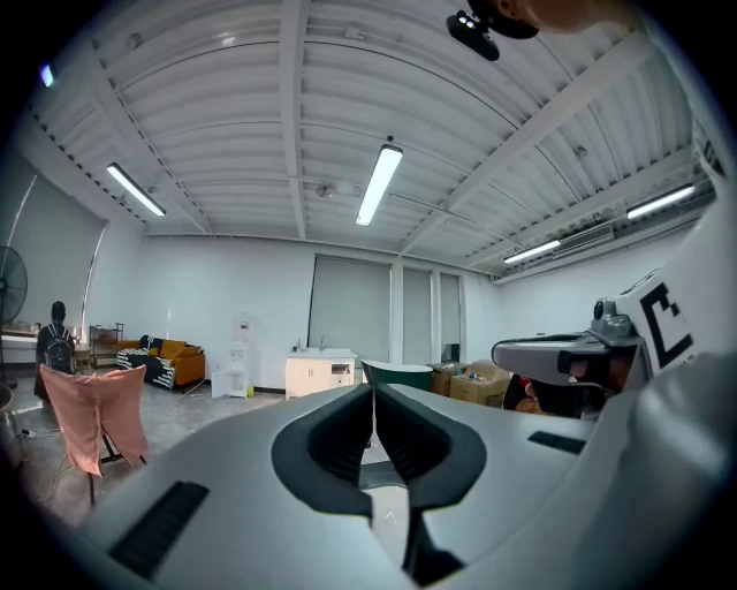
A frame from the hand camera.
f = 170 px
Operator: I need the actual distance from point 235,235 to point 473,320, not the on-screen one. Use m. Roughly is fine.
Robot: about 5.3 metres
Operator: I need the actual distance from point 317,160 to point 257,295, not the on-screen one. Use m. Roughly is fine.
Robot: about 2.3 metres
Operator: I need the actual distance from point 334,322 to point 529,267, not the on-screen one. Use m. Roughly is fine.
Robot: about 4.6 metres
